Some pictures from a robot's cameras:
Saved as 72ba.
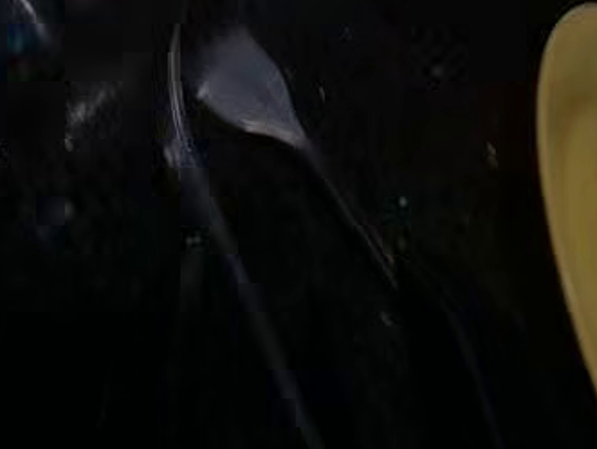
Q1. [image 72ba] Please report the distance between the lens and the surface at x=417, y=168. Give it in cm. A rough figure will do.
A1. 20 cm from the camera.

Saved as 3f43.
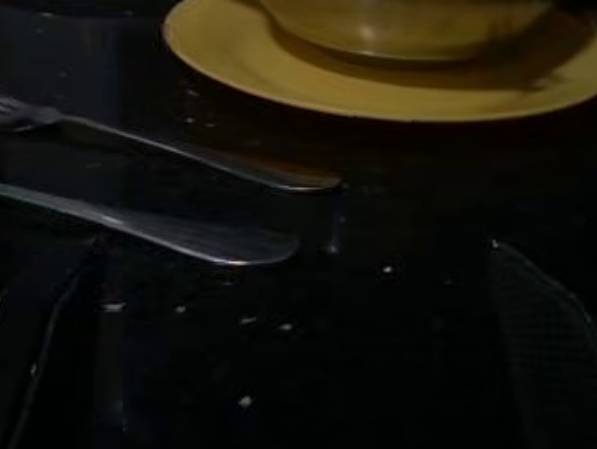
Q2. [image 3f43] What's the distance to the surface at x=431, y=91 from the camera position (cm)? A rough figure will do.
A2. It's 34 cm away.

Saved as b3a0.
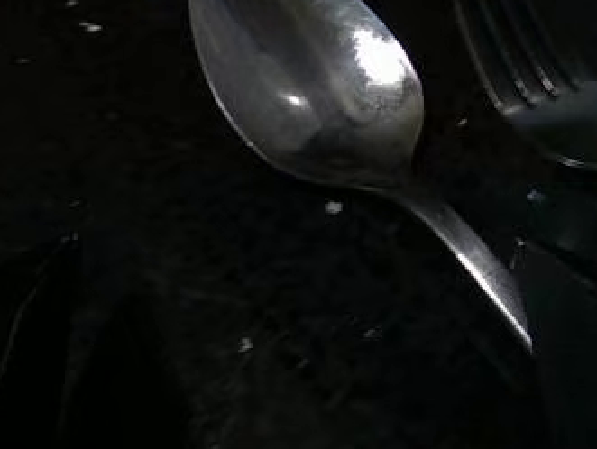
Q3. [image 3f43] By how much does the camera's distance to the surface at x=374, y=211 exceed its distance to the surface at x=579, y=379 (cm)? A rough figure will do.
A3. 16 cm farther.

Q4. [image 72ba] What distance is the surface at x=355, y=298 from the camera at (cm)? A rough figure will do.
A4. 12 cm, roughly.

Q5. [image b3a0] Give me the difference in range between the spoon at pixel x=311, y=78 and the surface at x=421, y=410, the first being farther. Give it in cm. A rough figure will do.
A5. The spoon at pixel x=311, y=78 is farther by 4 cm.

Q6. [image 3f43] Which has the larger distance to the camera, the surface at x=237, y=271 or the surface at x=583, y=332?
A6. The surface at x=237, y=271.

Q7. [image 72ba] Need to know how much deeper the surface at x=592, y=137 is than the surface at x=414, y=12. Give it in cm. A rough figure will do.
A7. Something like 4 cm.

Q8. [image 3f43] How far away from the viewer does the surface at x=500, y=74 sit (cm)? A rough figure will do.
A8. Its depth is about 35 cm.

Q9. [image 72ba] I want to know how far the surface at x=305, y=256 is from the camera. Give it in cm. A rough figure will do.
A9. Roughly 12 cm.

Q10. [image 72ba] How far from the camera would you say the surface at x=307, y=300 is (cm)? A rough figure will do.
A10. The camera is 12 cm from the surface at x=307, y=300.

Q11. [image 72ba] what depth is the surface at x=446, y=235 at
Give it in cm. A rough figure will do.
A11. That's 20 cm.

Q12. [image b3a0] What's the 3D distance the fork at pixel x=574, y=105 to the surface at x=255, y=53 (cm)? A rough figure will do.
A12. Estimated: 6 cm.

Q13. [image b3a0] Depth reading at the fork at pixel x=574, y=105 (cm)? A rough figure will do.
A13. Approximately 14 cm.

